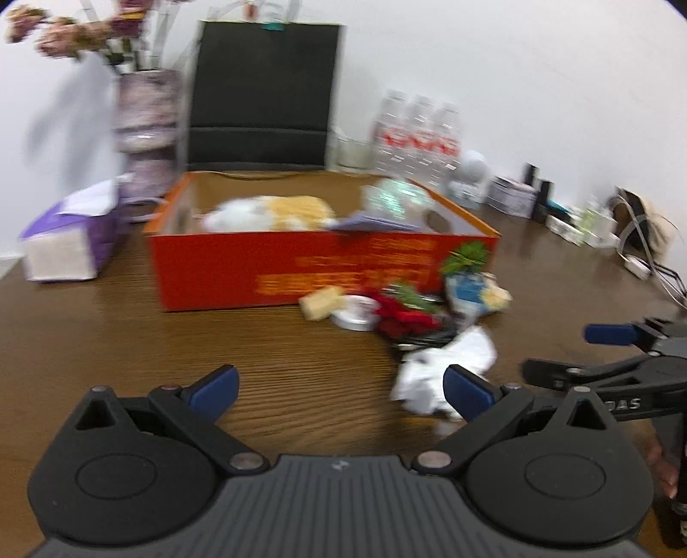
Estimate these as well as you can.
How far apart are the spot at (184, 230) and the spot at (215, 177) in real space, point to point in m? 0.113
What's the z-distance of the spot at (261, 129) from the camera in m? 0.485
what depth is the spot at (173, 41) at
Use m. 0.426
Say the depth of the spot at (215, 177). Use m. 0.400
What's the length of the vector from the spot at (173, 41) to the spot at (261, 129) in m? 0.300
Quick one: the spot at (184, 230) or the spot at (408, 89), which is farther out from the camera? spot at (408, 89)
